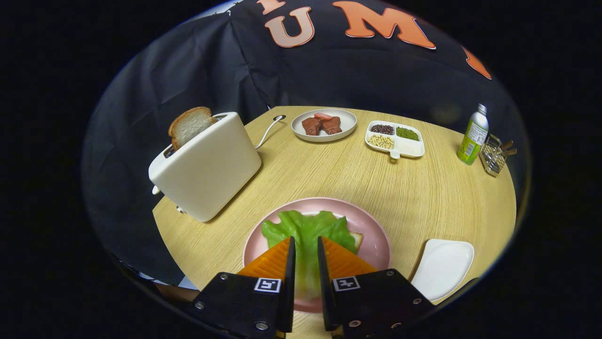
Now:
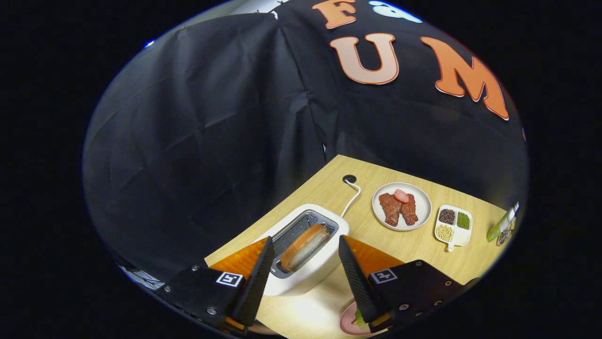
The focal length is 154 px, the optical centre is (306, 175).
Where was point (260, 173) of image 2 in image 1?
hidden
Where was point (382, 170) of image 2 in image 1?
[312, 107]
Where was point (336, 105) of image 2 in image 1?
[273, 70]
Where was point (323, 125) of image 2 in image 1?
[265, 89]
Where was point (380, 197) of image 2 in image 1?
[303, 121]
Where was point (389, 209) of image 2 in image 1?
[309, 126]
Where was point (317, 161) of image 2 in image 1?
hidden
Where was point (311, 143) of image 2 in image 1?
[256, 107]
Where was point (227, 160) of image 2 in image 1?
hidden
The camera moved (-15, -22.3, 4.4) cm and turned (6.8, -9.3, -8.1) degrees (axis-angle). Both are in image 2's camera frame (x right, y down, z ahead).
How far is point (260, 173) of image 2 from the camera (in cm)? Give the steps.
In image 1: hidden, so can't triangulate
Depth by eye ≈ 87.4 cm
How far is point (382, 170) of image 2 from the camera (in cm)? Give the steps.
In image 1: (312, 107)
Lens distortion: too large to triangulate
Depth by eye ≈ 59.8 cm
